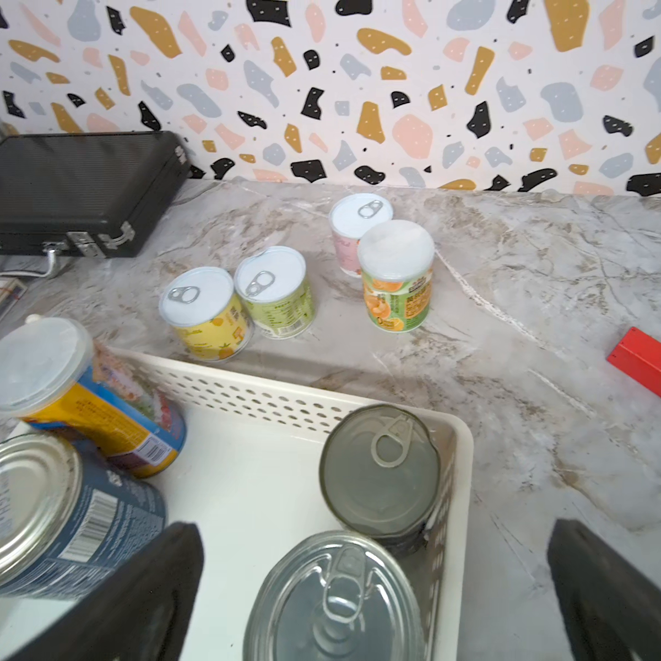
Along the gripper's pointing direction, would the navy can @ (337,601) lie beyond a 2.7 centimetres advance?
Yes.
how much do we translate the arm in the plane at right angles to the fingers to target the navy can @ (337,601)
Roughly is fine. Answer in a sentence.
Pointing the fingers straight at the navy can @ (337,601) calls for a shift of 2 centimetres to the left and 11 centimetres down.
